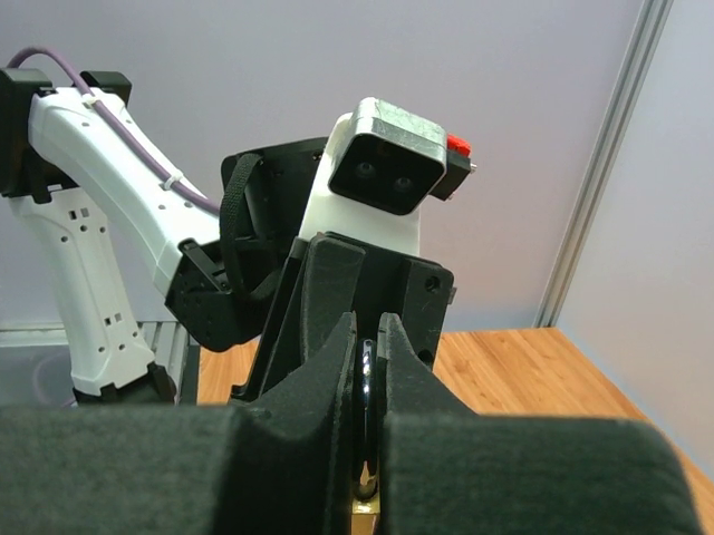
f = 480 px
Say whether point x=695, y=68 sits closer to the lens than point x=280, y=321 does.
No.
How far back from the lens is point x=386, y=329? Measure in cm.
12.8cm.
Find the real distance, not the image one, between point x=327, y=171 and point x=695, y=68. Measure in cm.
75.2cm.
Are the camera and point x=327, y=171 separated by more than 8.7cm?
Yes.
Give me the direct distance from point x=175, y=42 to point x=280, y=321. Measure in cm.
59.1cm.
